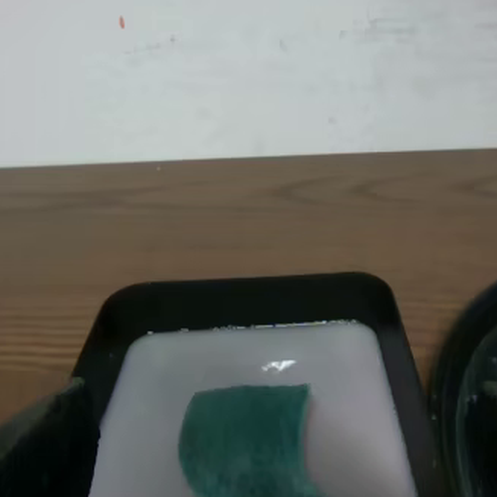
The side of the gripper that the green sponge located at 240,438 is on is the left.
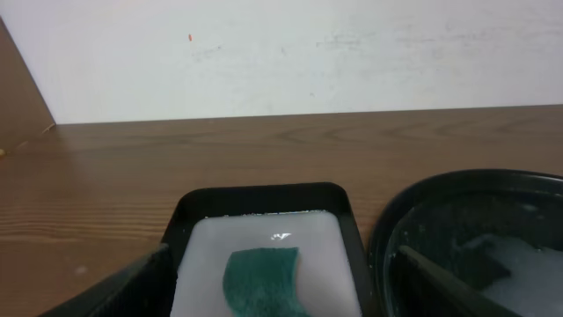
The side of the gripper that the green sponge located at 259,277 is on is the left.
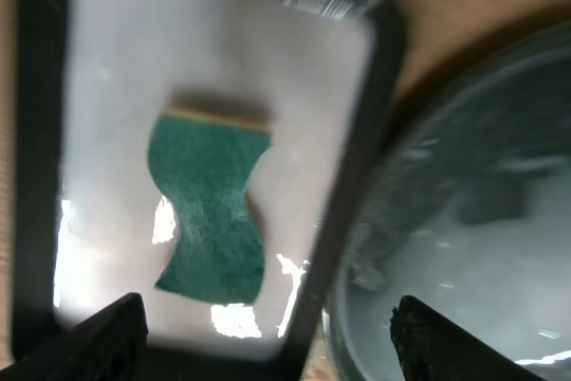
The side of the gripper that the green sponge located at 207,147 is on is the left.
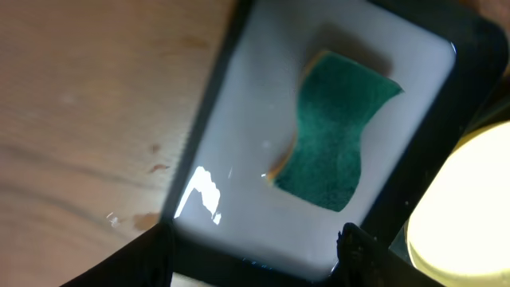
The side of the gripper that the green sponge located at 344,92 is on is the right.
